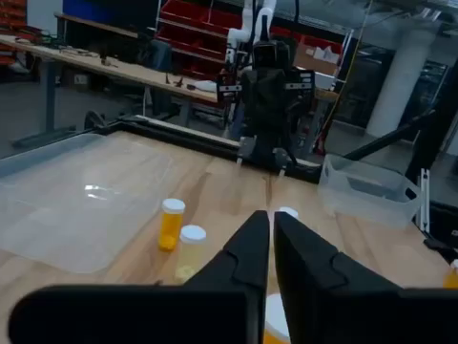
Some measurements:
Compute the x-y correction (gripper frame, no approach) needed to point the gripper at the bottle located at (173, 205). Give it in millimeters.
Left by 98 mm, down by 104 mm
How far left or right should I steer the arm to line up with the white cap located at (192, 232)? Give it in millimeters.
Left by 68 mm
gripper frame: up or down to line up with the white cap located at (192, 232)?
Down
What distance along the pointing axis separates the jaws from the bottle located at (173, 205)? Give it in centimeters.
23.7 cm
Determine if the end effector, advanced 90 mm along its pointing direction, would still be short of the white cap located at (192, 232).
Yes
